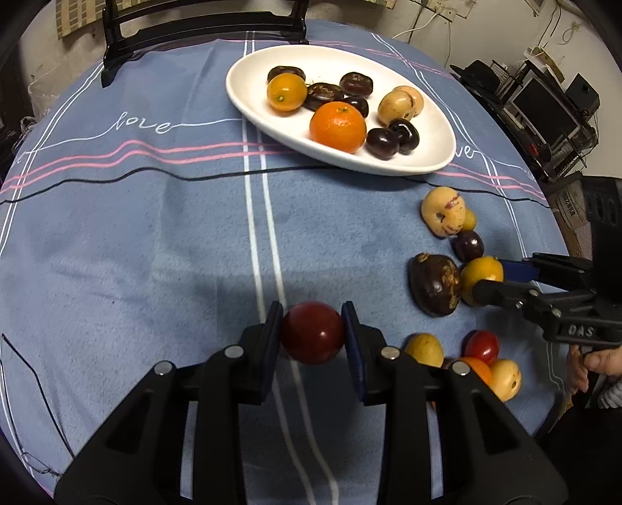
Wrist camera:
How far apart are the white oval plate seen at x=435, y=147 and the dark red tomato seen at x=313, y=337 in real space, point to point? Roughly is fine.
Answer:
The estimated distance from the dark red tomato seen at x=313, y=337 to the white oval plate seen at x=435, y=147 is 23 centimetres.
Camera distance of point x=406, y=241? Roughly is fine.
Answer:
Relative to the camera, point x=406, y=241 sits at a depth of 18 centimetres.
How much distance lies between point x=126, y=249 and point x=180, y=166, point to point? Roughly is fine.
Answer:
Straight-line distance, point x=126, y=249 to point x=180, y=166: 8 centimetres.
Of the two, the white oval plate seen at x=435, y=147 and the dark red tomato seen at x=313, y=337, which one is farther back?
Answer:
Comparing the white oval plate seen at x=435, y=147 with the dark red tomato seen at x=313, y=337, the object at greater depth is the white oval plate.
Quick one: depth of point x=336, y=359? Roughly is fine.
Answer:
The estimated depth of point x=336, y=359 from the camera is 13 centimetres.
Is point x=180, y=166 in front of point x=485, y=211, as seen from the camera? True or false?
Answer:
True
